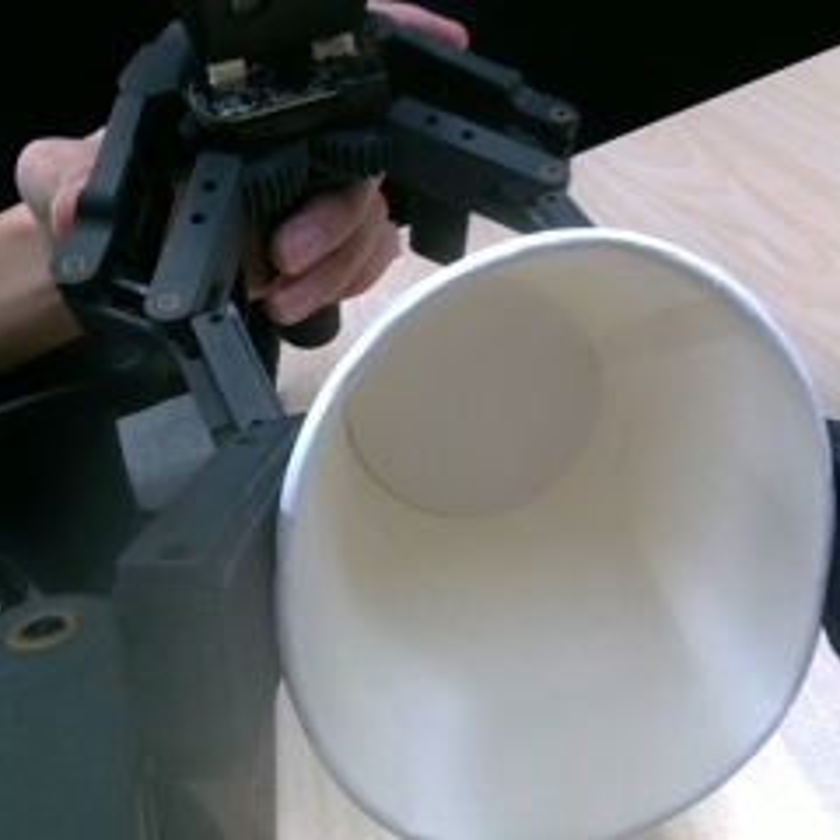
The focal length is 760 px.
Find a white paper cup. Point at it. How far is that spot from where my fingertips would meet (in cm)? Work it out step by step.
Where the fingertips would meet: at (548, 463), depth: about 11.2 cm
White paper cup: at (558, 516), depth: about 14.7 cm
Ahead = object depth - fingertip depth = 14.7 - 11.2 = 3.5 cm
Right of the fingertips: about 0.5 cm
Down from the fingertips: about 1.2 cm
Straight-line distance = sqrt(ahead^2 + right^2 + down^2) = sqrt(3.5^2 + 0.5^2 + 1.2^2) = 3.7 cm
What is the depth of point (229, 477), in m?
0.082
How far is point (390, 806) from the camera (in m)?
0.081
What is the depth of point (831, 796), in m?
0.174
